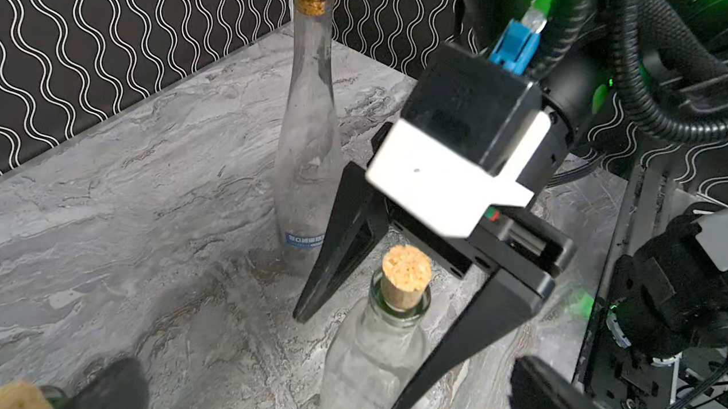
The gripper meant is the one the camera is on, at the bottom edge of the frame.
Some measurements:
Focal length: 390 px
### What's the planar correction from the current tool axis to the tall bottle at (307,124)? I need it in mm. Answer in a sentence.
Go 21 mm left and 34 mm down.

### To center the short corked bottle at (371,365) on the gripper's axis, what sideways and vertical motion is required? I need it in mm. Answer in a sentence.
Shift 22 mm right and 103 mm down.

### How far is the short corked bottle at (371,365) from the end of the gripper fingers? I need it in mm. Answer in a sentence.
I estimate 133 mm.

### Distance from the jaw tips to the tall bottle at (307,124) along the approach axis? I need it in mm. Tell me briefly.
Around 249 mm to go.

